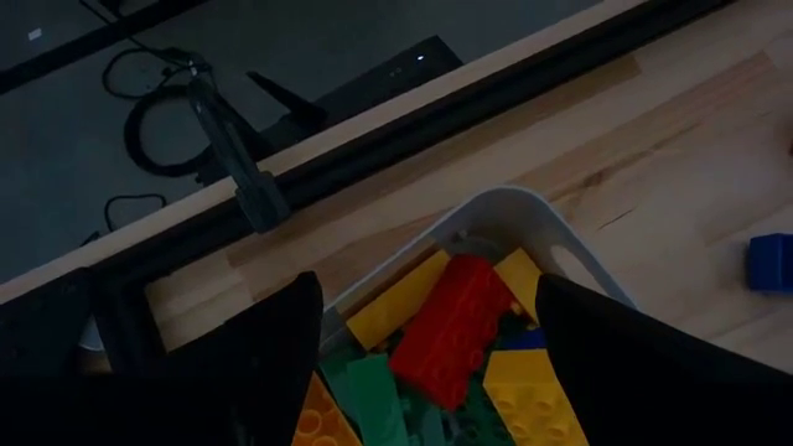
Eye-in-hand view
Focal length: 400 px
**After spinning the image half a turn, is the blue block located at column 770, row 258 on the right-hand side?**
no

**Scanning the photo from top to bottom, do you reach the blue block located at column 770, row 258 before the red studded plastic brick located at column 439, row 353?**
yes

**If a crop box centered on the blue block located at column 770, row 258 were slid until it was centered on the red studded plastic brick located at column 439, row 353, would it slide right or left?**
left

